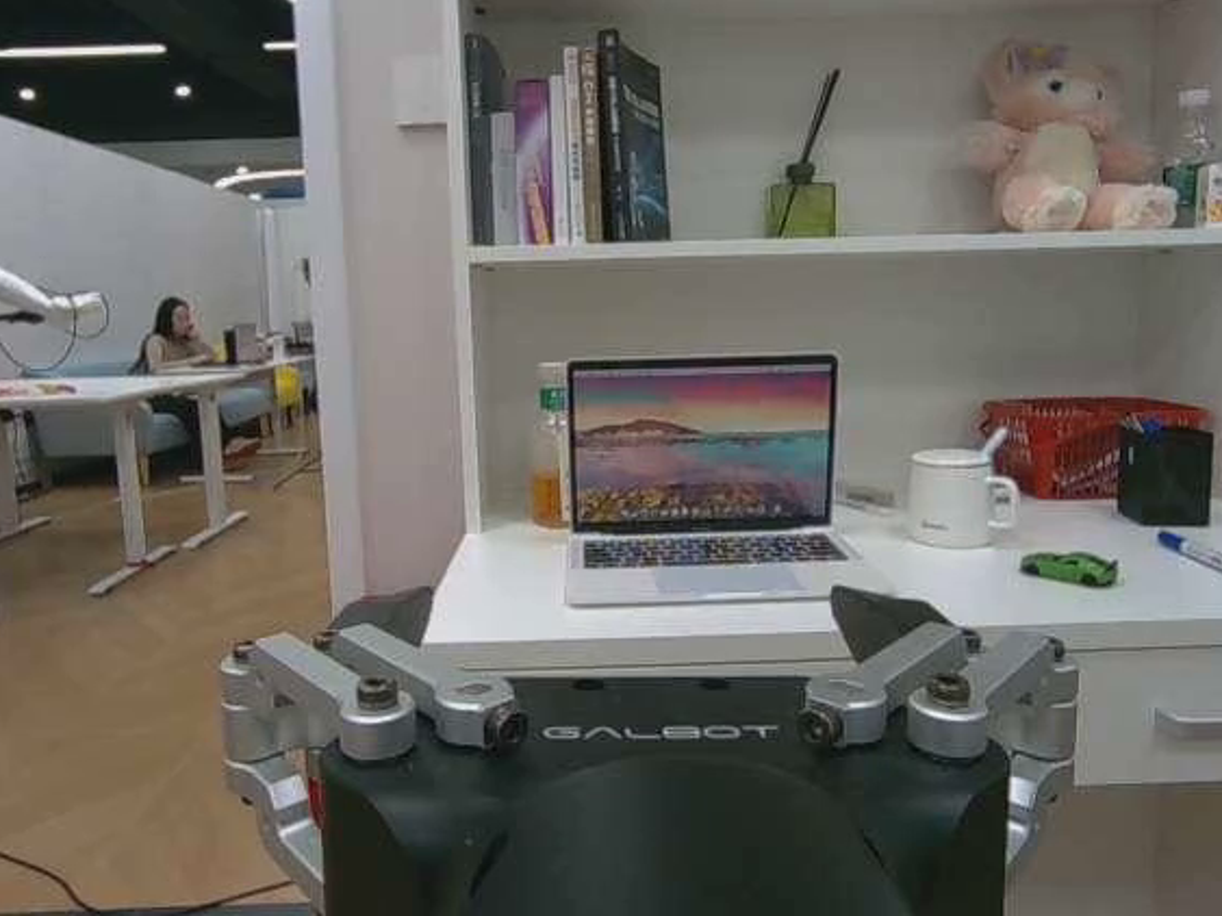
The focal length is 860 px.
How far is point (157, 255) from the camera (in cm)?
649.3
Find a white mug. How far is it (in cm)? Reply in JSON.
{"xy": [956, 509], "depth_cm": 91.0}
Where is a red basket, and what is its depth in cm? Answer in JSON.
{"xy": [1060, 454], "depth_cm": 109.5}
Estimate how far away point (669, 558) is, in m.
0.88
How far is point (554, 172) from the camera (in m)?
1.05
